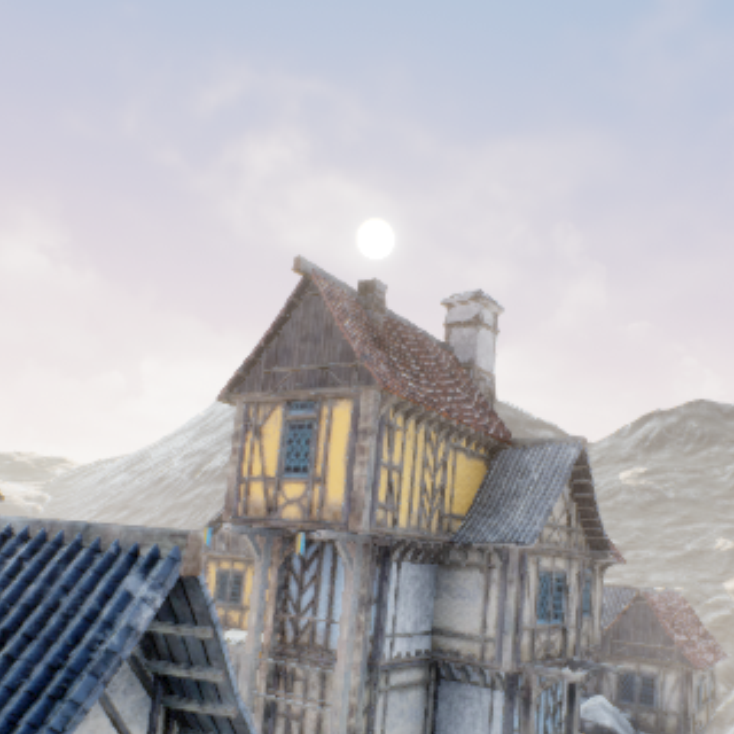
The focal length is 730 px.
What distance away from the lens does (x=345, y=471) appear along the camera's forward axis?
15.7m

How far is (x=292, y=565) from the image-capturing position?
18246 millimetres

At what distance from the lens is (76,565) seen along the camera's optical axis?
5.40 meters

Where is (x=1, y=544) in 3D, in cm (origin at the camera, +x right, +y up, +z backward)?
(-286, -144, -587)

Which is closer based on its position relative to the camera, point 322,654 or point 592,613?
point 322,654

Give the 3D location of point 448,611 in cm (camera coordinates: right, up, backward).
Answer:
(211, -633, -1801)

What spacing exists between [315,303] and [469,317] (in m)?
6.98

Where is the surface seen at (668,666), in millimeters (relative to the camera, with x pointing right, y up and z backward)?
(12775, -12696, -28681)

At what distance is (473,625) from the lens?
17447 mm

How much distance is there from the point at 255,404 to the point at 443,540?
563 centimetres

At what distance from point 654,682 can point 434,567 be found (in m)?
16.9

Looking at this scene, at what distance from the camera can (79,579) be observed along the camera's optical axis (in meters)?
5.34

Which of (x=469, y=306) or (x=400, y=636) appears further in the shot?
(x=469, y=306)

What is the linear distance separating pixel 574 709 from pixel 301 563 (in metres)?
8.36

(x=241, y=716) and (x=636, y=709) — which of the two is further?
(x=636, y=709)

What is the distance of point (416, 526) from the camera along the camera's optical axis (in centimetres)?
1679

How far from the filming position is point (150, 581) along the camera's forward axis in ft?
16.6

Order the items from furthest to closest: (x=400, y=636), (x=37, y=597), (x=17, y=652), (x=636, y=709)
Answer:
1. (x=636, y=709)
2. (x=400, y=636)
3. (x=37, y=597)
4. (x=17, y=652)

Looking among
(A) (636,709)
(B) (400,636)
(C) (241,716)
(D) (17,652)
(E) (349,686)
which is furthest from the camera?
(A) (636,709)

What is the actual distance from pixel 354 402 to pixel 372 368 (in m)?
0.88

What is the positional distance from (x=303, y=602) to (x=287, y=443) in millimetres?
4153

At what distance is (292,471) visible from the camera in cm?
1656

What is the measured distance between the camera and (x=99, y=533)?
221 inches
